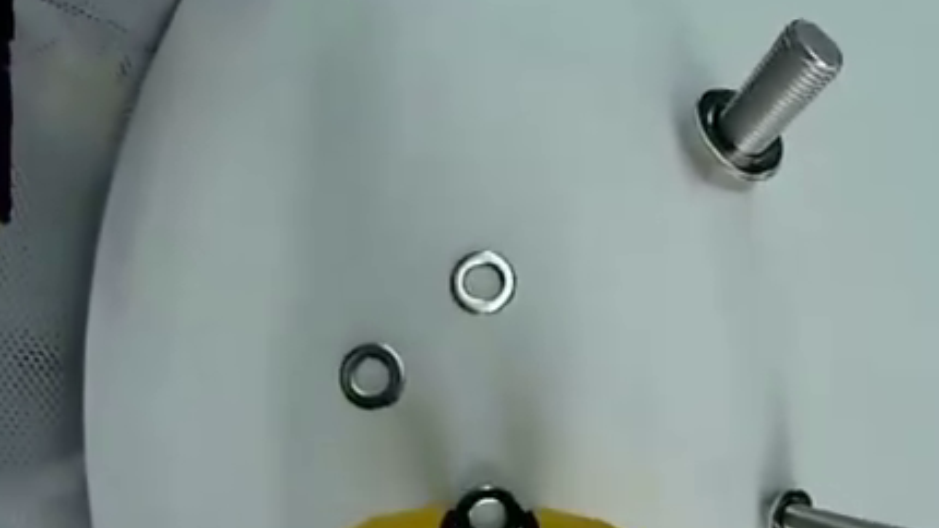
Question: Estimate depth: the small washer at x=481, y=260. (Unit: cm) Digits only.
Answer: 13.3

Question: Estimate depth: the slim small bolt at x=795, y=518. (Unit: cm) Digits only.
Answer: 10.5

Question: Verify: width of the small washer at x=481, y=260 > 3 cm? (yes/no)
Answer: No

